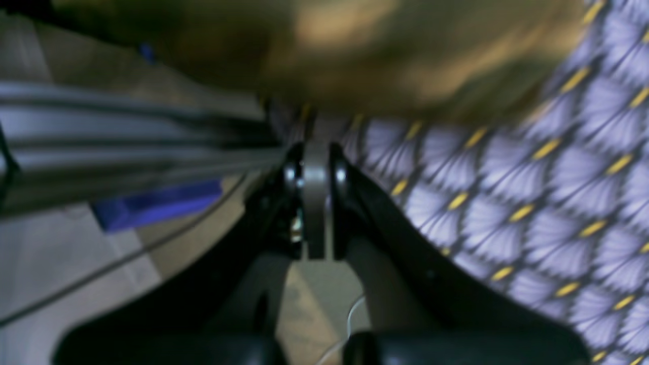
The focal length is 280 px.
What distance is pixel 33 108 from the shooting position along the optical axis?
15.7 centimetres

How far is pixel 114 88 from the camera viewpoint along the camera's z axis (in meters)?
1.133

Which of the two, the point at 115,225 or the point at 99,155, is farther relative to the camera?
the point at 115,225

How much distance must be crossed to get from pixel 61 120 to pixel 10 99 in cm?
2.3

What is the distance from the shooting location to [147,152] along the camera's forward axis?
0.696 ft

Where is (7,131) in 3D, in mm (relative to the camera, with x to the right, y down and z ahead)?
(-166, -27, 142)

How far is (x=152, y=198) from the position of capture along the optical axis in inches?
10.39

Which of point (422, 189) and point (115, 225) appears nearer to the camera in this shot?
point (422, 189)

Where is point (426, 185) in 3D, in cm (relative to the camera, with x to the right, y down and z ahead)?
(4.9, 0.1, 13.6)

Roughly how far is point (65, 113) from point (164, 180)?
0.086m

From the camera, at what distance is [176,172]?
9.69 inches

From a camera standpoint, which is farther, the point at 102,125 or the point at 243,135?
the point at 243,135

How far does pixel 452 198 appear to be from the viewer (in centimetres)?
13.3

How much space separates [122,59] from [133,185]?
47.63 inches

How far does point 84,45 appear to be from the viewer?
114.7cm

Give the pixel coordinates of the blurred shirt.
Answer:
(355, 56)

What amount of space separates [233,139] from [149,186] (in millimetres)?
93

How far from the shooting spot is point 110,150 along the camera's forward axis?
0.612 ft
